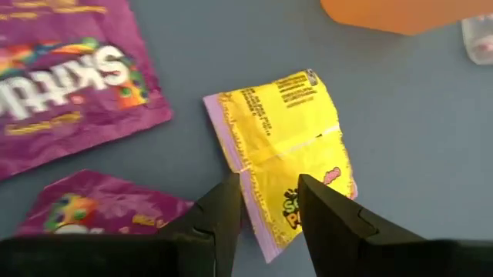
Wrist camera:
If you number the objects in this photo along a horizontal line so that the creased yellow packet seen at [285, 154] gets a larger number than the magenta packet seen at [65, 85], do you start counting from the right or left?
1: left 2: right
Answer: 1
A scan reads the image's pixels row by row starting from the bottom. Which does it reach first, the creased yellow packet seen at [285, 154] or the magenta packet seen at [65, 85]?
1: the creased yellow packet 2: the magenta packet
Answer: 1
Sweeping the magenta packet seen at [65, 85] closer to the creased yellow packet seen at [285, 154]: fingers go on which side of the magenta packet seen at [65, 85], left or right, in the camera view?
1: left 2: right
Answer: 1
